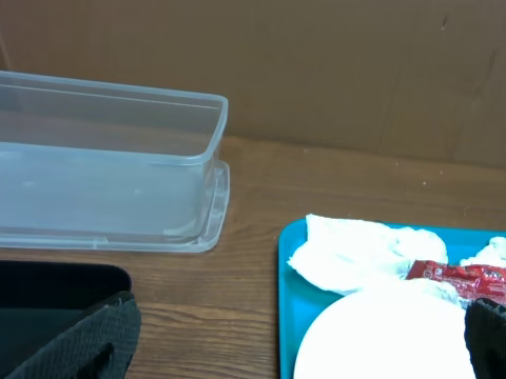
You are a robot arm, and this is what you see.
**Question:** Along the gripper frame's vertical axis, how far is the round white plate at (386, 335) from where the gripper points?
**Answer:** The up/down move of the end effector in its own frame that lines it up with the round white plate at (386, 335) is 15.6 centimeters down.

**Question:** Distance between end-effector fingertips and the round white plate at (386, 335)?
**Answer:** I'd put it at 21.2 centimeters.

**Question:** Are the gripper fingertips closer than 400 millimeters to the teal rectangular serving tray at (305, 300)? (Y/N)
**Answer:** Y

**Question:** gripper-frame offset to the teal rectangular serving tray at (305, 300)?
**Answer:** Shift 0.1 centimeters right, 15.1 centimeters down and 16.0 centimeters forward.

